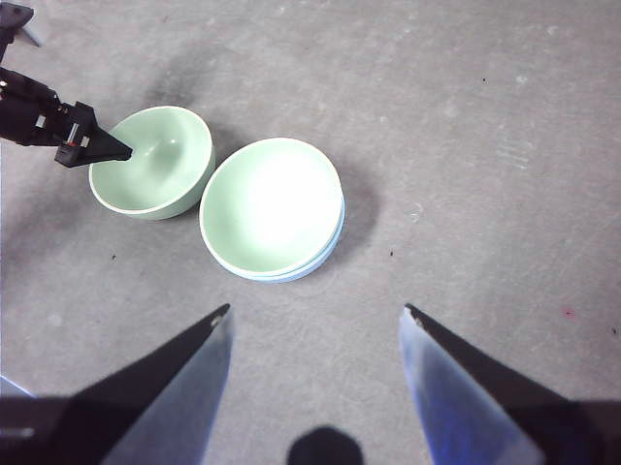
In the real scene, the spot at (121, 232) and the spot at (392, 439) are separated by 0.355m, point to point.
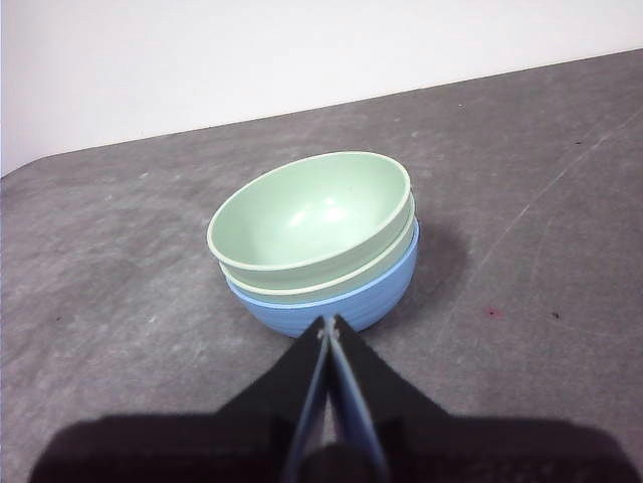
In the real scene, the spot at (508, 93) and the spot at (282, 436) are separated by 0.643m, point to point.
